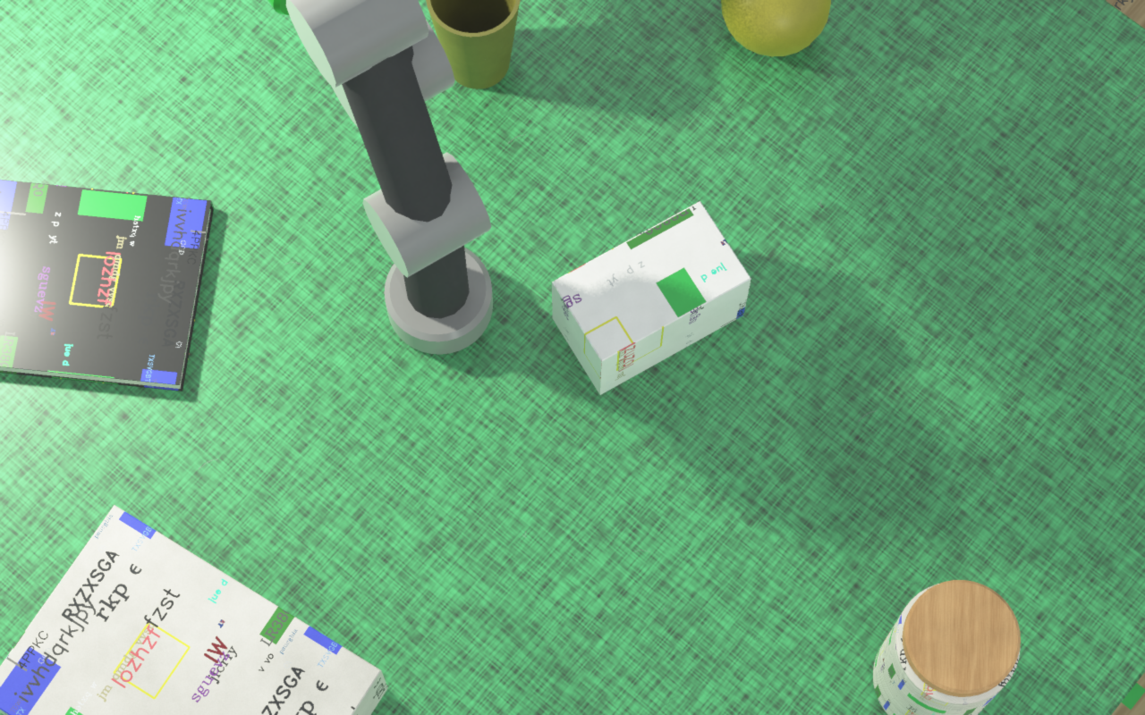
### Is the jar near 947,651 more distant from the camera than 0.6 meters? Reply YES or NO.
YES

### What is the true 3D distance from the jar near 947,651 to the box near 649,298? Measure in meters.
0.33 meters

### If I'm looking through this camera, how far away is the box near 649,298? Measure in meters.
1.58 meters

### How far away from the viewer does the cup near 476,50 sit? Measure in meters.
1.64 meters

### Give the 3D distance separating the surface at 100,585 and the cup near 476,50. Measure in meters.
0.46 meters

### Estimate depth: the surface at 100,585. Measure in meters.
1.53 meters

### The surface at 27,213 is how far from the camera? Measure in meters.
1.67 meters

### how far away is the surface at 82,357 from the camera in this shot
Measure in meters.
1.63 meters

